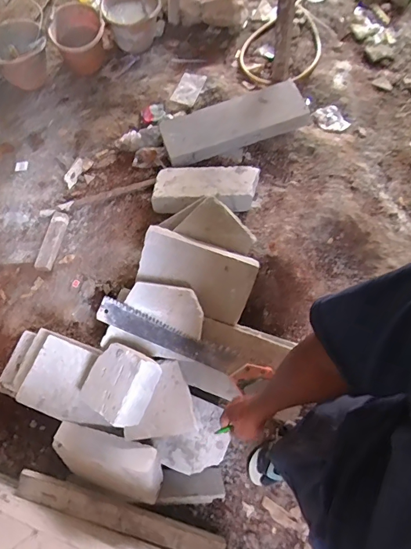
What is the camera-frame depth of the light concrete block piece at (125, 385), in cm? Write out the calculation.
Edges: (141, 353), (107, 421)
Physical span parallel to the image plane ≈ 19.7 cm
Span in pixels = √((141 - 107)² + (421 - 353)²) = 76 px
Focal length ≈ 390 px
Distance = focal length × physical span / span in pixels = 390 × 19.7 / 76 = 101.1 cm
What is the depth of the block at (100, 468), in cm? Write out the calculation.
Edges: (52, 446), (162, 479)
Physical span parallel to the image plane ≈ 30.4 cm
Span in pixels = √((162 - 52)² + (479 - 446)²) = 115 px
Distance = focal length × physical span / span in pixels = 390 × 30.4 / 115 = 103.1 cm
